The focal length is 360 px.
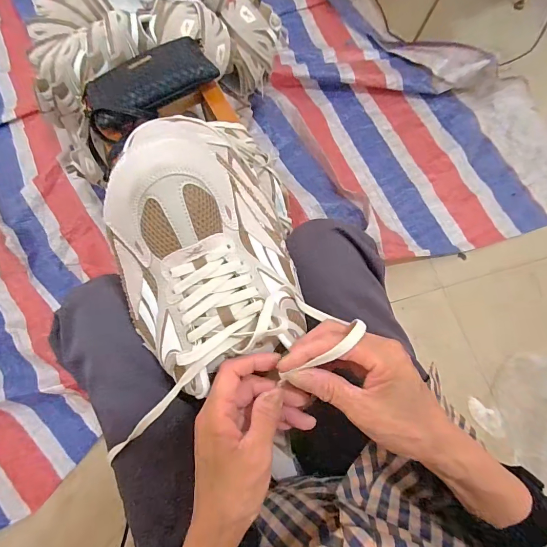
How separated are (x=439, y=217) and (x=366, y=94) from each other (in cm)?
39.2

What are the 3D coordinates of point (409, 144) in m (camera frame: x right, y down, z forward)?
(0.352, -0.335, 0.949)

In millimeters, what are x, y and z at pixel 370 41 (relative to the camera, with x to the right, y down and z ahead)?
(271, -649, 1020)

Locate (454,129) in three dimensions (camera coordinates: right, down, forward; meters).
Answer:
(0.464, -0.370, 0.946)

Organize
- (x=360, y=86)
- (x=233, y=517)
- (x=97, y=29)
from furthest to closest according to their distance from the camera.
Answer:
(x=360, y=86), (x=97, y=29), (x=233, y=517)

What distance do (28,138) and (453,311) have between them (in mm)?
1183

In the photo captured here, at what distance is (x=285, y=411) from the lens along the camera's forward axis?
0.949ft

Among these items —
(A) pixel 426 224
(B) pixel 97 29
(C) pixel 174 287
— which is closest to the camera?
(C) pixel 174 287

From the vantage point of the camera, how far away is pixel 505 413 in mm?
727

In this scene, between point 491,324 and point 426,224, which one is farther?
point 426,224

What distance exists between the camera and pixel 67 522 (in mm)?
664

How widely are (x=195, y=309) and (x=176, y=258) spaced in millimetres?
43

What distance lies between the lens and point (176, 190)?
250mm

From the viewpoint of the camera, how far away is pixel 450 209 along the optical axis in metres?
0.891

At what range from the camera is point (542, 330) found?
0.762m

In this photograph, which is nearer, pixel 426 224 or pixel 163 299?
pixel 163 299

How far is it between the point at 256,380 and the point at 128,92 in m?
0.517

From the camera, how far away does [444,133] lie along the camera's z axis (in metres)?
0.940

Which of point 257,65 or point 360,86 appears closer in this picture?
point 257,65

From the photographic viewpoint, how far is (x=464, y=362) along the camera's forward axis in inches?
30.43

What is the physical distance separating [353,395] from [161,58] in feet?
1.947

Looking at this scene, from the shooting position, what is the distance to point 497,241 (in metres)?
0.850

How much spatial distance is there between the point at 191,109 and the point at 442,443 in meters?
0.744
